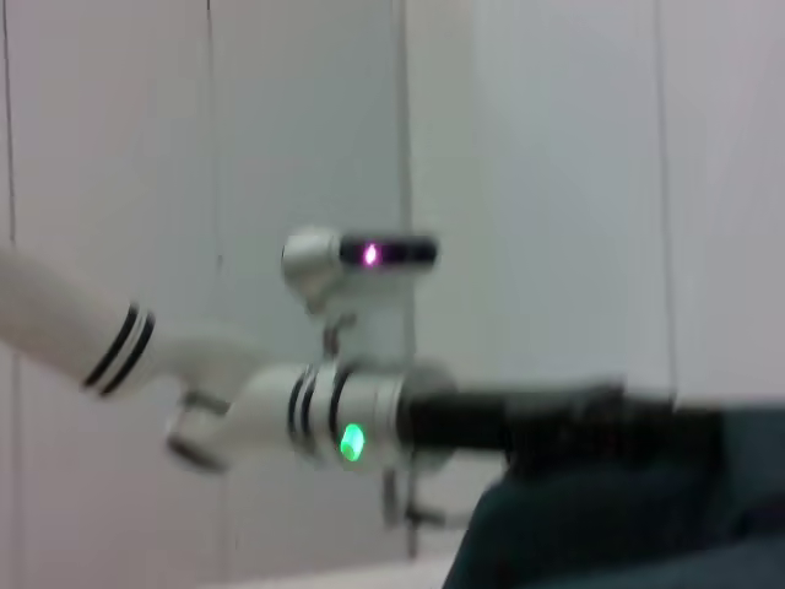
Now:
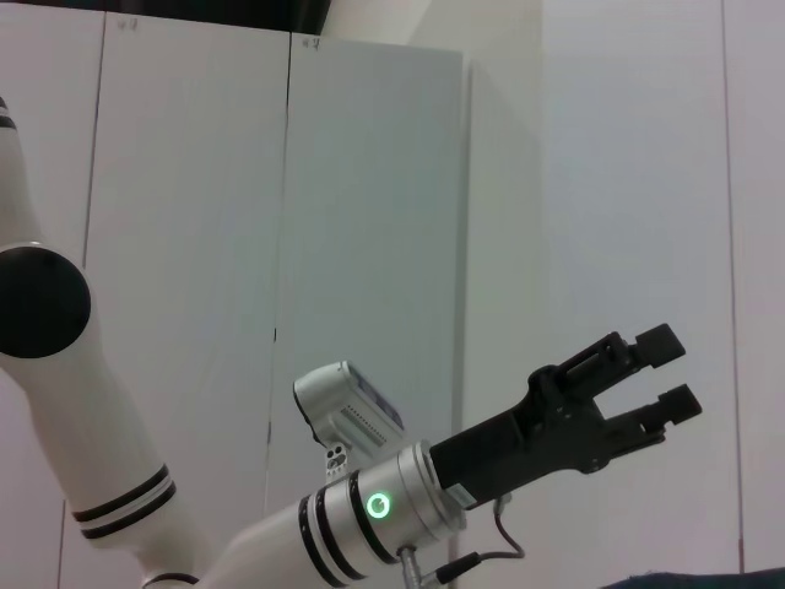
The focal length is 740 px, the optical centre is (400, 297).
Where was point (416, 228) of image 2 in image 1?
[354, 121]
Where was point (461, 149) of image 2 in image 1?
[394, 32]
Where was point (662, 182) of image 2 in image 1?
[593, 44]
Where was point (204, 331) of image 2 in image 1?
[145, 245]
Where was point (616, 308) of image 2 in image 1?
[555, 182]
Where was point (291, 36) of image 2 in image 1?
out of view
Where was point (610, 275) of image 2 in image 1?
[547, 149]
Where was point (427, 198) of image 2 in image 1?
[363, 87]
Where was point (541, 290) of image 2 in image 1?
[482, 172]
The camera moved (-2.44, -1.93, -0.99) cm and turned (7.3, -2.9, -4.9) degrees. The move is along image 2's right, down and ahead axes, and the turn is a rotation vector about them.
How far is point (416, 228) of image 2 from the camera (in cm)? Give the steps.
In image 1: (354, 121)
Lens distortion: small
With the camera's turn undone = (354, 121) rotated by (-7.3, 2.9, 4.9) degrees = (403, 217)
Parallax in x = 403 - 416 = -13 px
Pixels from centre = 403 - 400 = 3 px
Depth = (focal length * move right - pixels from centre * move ahead) / parallax = (740 * (-2.44) - 3 * (-0.99)) / (-13) = (-1805.6 - (-2.97)) / (-13) = -1802.63 / (-13) = 138.7 cm
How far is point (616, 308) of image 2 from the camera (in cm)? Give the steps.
In image 1: (555, 182)
Lens distortion: small
With the camera's turn undone = (555, 182) rotated by (-7.3, 2.9, 4.9) degrees = (598, 292)
Parallax in x = 598 - 616 = -18 px
Pixels from centre = 598 - 400 = 198 px
Depth = (focal length * move right - pixels from centre * move ahead) / parallax = (740 * (-2.44) - 198 * (-0.99)) / (-18) = (-1805.6 - (-196.02)) / (-18) = -1609.58 / (-18) = 89.4 cm
